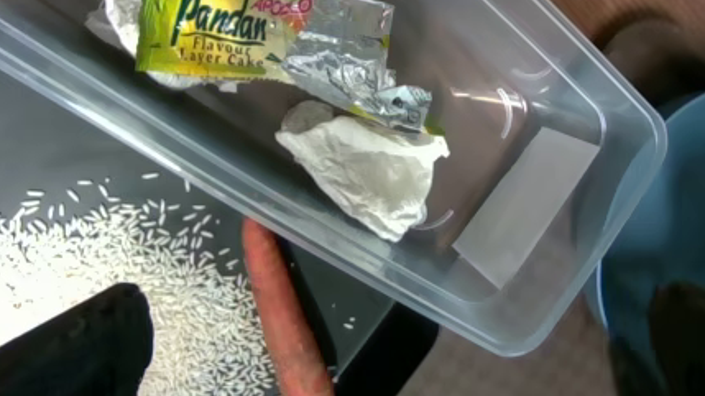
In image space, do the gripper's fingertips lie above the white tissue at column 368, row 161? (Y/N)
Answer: N
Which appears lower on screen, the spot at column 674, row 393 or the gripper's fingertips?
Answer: the spot at column 674, row 393
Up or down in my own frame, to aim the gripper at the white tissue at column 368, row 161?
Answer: down
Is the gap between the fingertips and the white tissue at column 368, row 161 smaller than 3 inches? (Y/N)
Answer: N
